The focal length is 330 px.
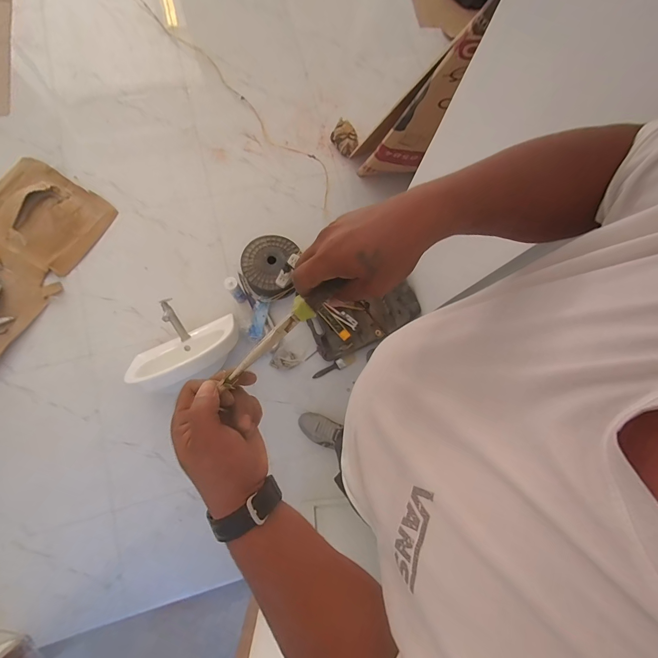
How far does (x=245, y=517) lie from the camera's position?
0.282 meters

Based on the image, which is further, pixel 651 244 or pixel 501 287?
pixel 501 287

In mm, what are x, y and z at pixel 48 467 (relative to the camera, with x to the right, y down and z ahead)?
(-1117, 550, 1306)

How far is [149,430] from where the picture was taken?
4.407 feet

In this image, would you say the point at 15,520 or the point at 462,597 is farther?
the point at 15,520

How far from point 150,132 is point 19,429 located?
1.525 meters

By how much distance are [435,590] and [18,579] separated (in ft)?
5.768

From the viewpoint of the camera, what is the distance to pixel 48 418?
4.382 feet

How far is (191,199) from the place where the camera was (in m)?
1.637

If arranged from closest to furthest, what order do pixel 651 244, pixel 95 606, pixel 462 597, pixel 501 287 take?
pixel 462 597, pixel 651 244, pixel 501 287, pixel 95 606

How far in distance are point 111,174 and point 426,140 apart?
151.0 centimetres

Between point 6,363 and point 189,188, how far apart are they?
3.632ft

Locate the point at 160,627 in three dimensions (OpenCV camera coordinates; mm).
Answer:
(-676, 1194, 1314)

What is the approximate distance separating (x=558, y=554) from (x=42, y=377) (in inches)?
69.59

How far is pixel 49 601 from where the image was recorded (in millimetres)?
1209

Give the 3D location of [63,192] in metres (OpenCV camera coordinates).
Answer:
(-1.278, -0.655, 1.579)

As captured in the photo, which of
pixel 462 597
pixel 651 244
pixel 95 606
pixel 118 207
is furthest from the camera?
pixel 118 207

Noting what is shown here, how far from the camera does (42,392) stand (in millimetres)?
1352

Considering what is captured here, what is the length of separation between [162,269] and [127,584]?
125.5 centimetres

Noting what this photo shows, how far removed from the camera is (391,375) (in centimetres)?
36.1

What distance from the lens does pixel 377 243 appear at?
0.281 meters

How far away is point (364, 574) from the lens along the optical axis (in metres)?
0.332
